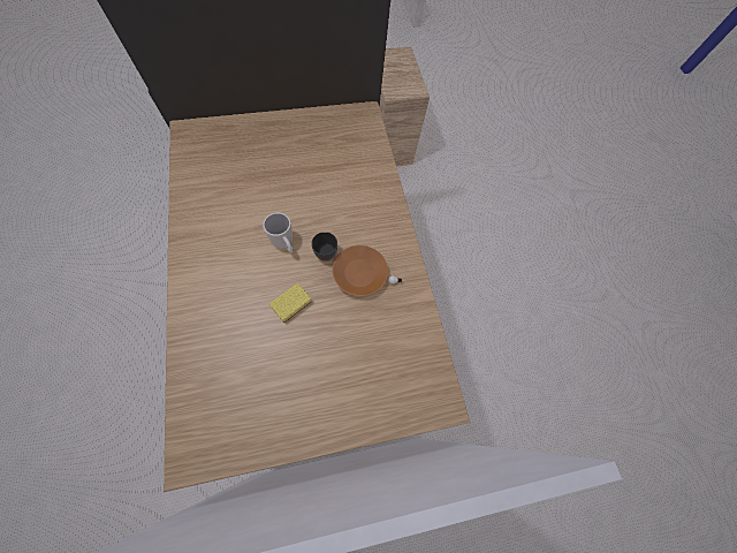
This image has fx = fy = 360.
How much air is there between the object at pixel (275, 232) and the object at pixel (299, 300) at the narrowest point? 9.2cm
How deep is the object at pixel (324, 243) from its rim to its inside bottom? 5.3cm
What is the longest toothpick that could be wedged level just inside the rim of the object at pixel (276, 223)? 6.8cm
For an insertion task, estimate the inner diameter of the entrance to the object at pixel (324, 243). 7.1cm
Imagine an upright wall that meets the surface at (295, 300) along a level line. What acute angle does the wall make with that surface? 89 degrees
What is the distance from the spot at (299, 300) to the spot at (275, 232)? 24.4cm
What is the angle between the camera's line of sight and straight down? 24 degrees
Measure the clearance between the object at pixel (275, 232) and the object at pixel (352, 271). 12.1cm
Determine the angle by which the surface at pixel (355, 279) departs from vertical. 88 degrees
